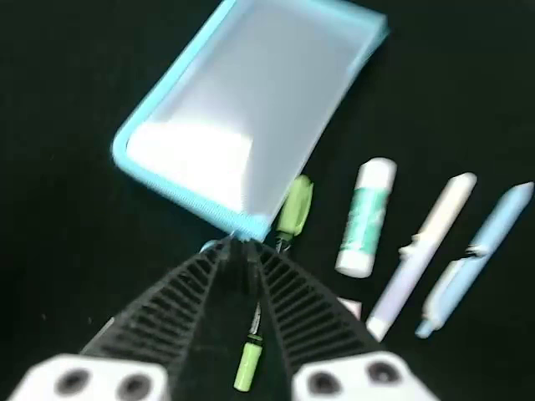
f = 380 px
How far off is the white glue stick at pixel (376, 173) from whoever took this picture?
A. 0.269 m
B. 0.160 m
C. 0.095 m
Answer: A
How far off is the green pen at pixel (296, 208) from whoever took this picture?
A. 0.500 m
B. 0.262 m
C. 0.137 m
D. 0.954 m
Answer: B
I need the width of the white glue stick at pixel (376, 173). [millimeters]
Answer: 23 mm
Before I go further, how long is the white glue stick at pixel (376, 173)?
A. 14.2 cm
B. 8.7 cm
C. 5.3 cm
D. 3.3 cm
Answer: B
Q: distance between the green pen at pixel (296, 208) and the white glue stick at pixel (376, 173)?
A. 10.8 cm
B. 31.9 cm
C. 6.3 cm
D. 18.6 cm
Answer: C
